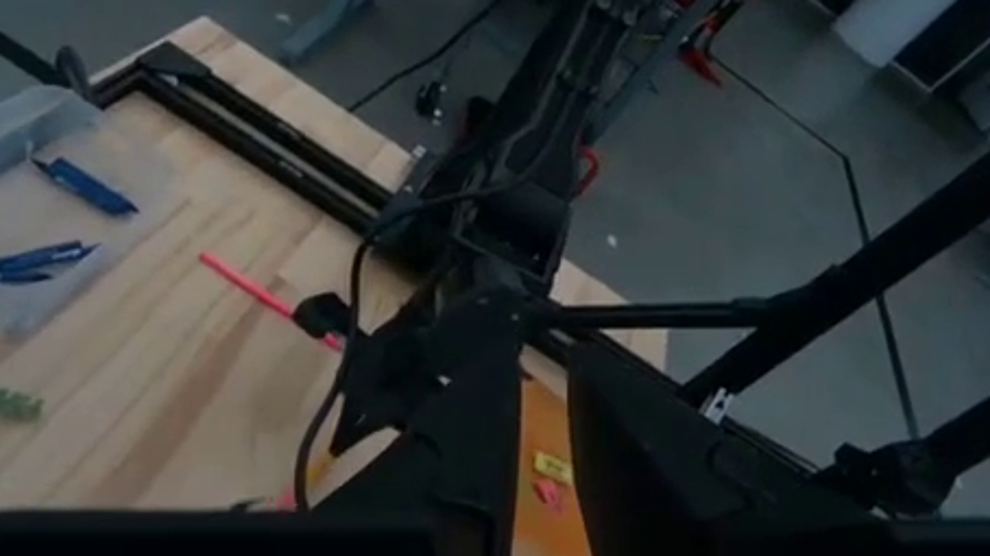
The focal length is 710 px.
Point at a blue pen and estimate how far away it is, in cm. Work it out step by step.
Pixel: (79, 184)
Endpoints: (45, 161), (127, 212)
Apparent size = √((127 - 45)² + (212 - 161)²) = 97 px
Real size ≈ 8.6 cm
Distance from the camera = focal length · real size / apparent size = 710 · 8.6 / 97 = 62.9 cm
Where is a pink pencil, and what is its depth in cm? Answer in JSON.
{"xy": [210, 260], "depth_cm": 68.8}
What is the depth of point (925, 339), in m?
3.67
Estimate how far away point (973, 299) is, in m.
4.41
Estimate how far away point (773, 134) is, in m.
4.45
